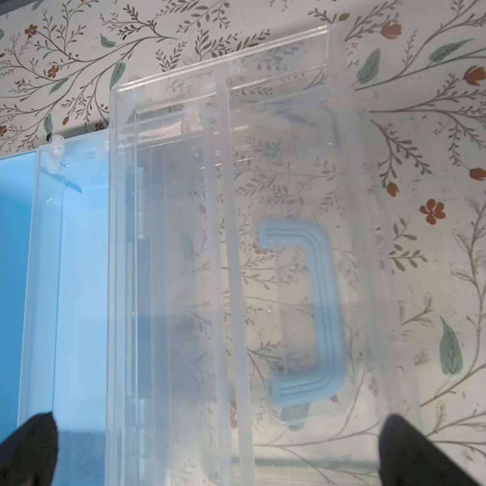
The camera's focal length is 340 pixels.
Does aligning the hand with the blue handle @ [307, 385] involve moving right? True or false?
true
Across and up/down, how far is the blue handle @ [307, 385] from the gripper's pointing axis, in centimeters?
6.8 cm to the right, 11.4 cm down
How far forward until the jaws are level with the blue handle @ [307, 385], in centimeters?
~11.6 cm
